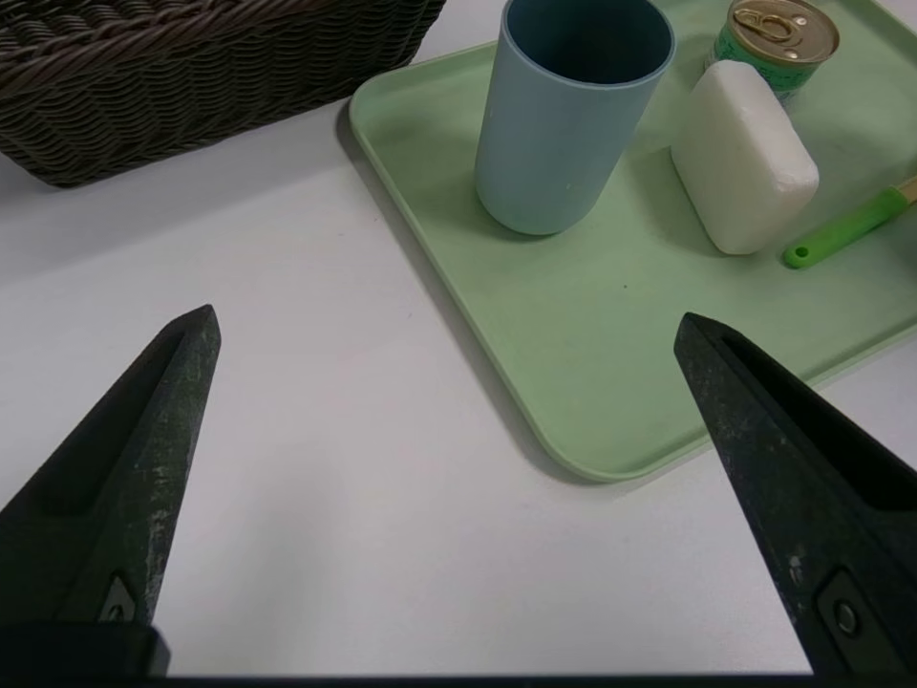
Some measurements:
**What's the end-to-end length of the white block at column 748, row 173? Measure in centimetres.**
around 8.7 cm

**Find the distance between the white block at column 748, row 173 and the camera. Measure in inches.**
around 11.4 in

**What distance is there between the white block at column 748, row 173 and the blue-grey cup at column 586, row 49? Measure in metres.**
around 0.096 m

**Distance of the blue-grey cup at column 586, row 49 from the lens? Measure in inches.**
around 11.2 in

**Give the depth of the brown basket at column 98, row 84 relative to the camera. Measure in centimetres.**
around 26.6 cm

